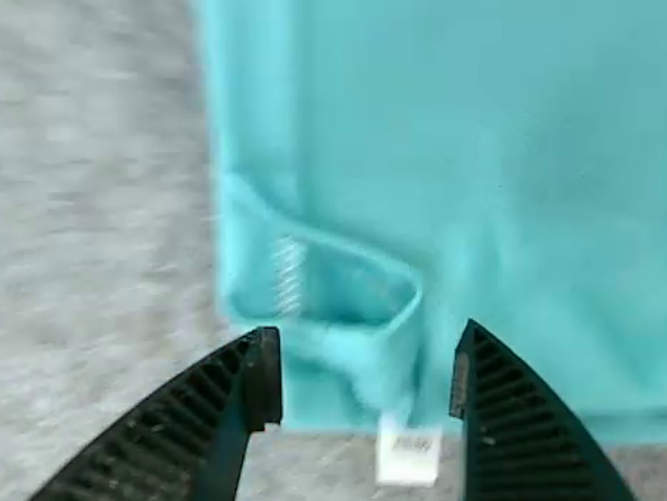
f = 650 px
the spot at pixel (535, 239) depth beyond the spot at pixel (215, 498): 56 mm
the spot at pixel (455, 322) depth beyond the spot at pixel (155, 496): 79 mm
the spot at pixel (340, 155) distance from lens: 141 mm
the spot at pixel (303, 251) distance from viewpoint: 152 mm
depth at the spot at pixel (596, 70): 135 mm
